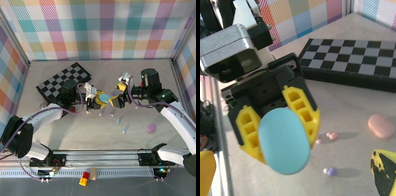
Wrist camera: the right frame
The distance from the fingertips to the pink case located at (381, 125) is 0.349 m.
